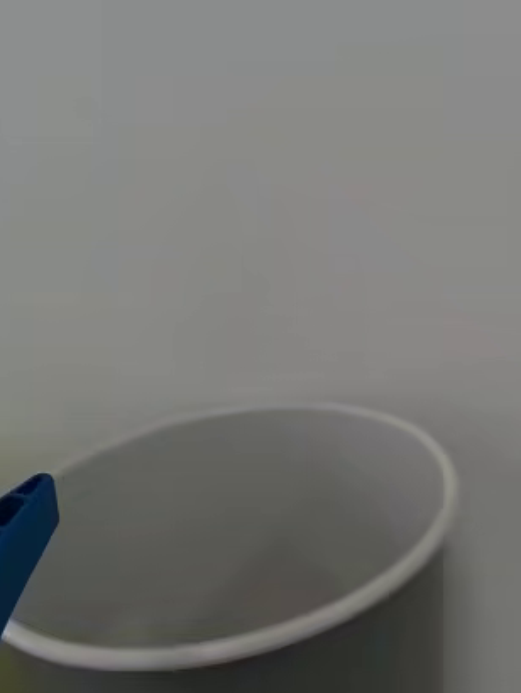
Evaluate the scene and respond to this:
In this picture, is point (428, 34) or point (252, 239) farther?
point (252, 239)

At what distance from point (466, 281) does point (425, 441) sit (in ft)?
0.30

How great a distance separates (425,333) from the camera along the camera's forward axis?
1.196 ft

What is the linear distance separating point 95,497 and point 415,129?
252 mm

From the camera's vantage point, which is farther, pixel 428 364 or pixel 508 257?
pixel 428 364

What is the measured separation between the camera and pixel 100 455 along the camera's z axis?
1.184 feet

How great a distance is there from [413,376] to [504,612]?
16.5cm

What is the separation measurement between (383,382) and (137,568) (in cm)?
16.5

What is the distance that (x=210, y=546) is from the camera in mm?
379

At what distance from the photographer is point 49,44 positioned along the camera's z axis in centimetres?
36.3

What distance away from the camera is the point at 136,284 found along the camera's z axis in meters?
0.39

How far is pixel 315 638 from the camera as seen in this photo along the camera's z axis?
21.5 cm

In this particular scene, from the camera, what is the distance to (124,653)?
0.21 m

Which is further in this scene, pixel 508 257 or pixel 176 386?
pixel 176 386

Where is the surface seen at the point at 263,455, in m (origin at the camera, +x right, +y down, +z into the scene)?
(0.002, 0.060, 0.379)

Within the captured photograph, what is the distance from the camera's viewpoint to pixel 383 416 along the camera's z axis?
13.65 inches

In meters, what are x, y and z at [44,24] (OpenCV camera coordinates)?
(-0.119, -0.178, 0.361)
